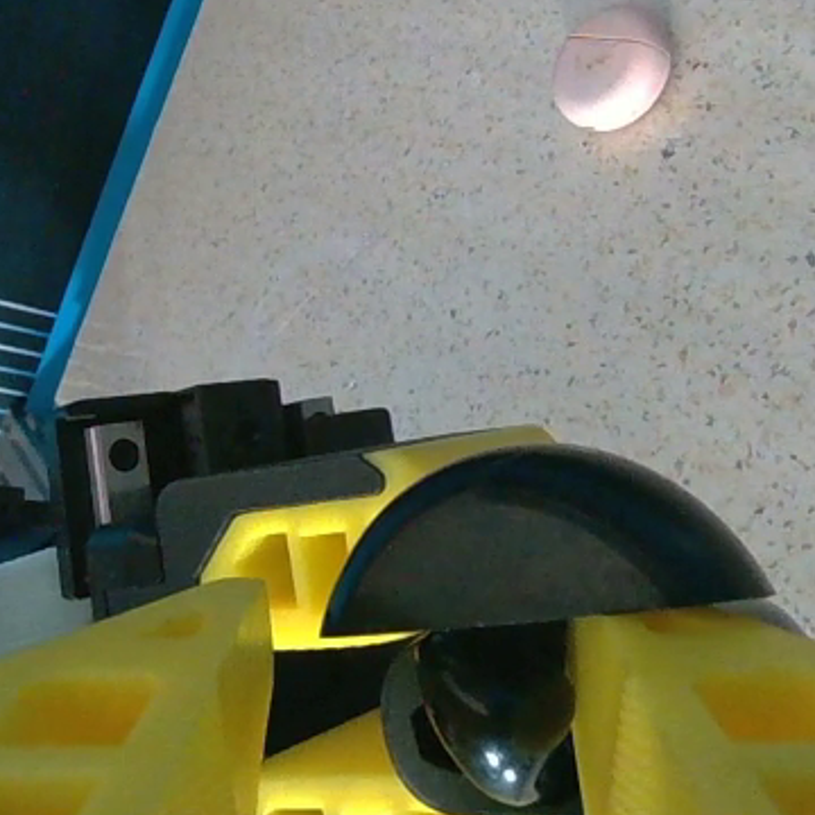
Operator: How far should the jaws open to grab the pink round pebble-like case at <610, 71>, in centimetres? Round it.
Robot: about 5 cm
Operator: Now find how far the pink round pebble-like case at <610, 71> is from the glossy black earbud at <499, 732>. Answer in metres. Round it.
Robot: about 0.28 m
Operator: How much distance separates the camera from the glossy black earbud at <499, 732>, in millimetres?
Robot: about 89 mm
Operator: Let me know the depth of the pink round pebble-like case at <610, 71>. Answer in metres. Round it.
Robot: about 0.33 m
